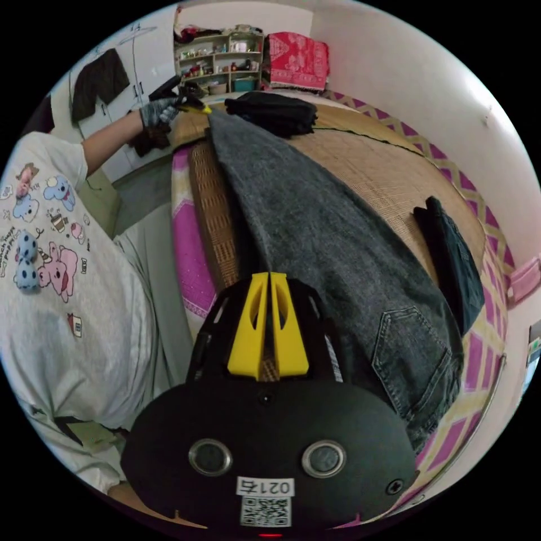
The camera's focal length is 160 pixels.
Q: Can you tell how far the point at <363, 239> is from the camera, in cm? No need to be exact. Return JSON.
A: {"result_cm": 30}
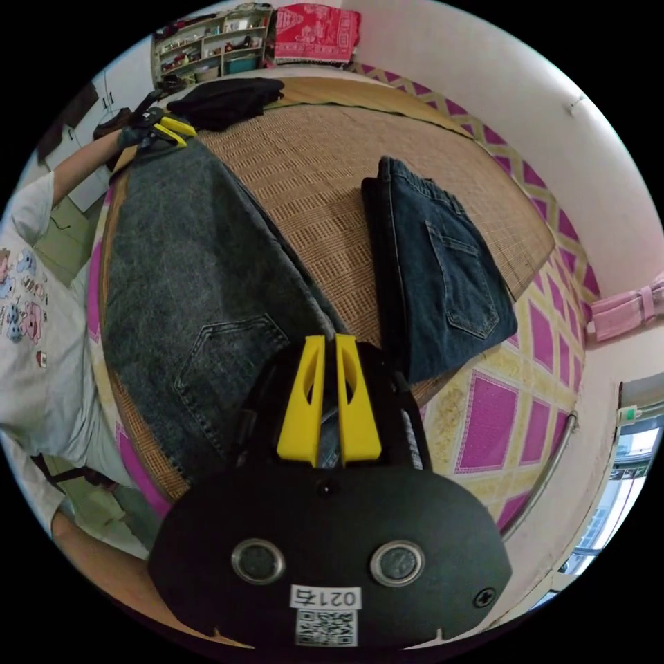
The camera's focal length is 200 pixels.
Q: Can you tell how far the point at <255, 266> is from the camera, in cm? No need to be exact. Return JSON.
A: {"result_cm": 27}
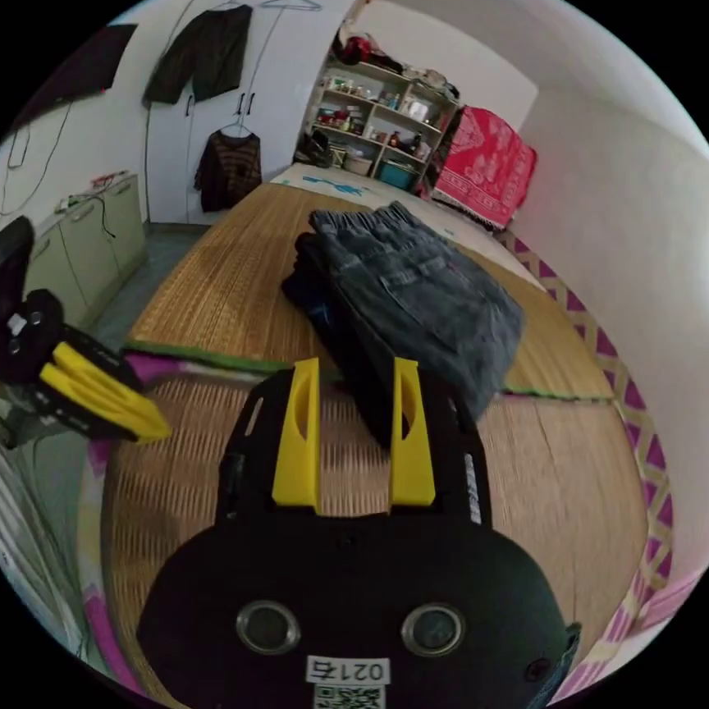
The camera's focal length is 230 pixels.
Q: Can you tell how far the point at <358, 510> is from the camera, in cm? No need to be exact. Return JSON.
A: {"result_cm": 28}
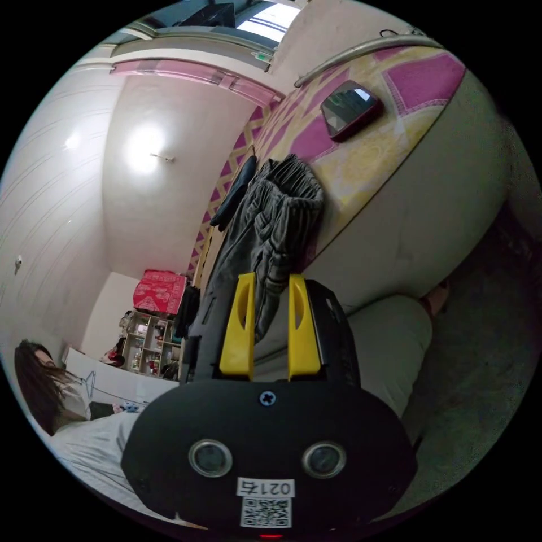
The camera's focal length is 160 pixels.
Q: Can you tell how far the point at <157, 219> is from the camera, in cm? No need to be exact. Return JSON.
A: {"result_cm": 233}
